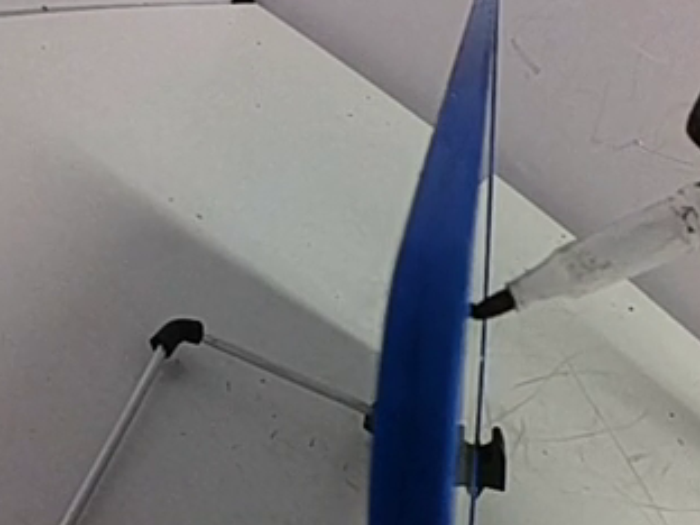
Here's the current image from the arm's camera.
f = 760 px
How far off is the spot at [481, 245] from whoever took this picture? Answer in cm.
60.6 cm

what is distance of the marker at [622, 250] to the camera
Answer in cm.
10.8 cm

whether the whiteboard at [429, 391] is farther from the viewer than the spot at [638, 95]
No

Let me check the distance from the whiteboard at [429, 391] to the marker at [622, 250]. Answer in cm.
6.3 cm

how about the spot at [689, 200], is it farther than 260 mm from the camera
No

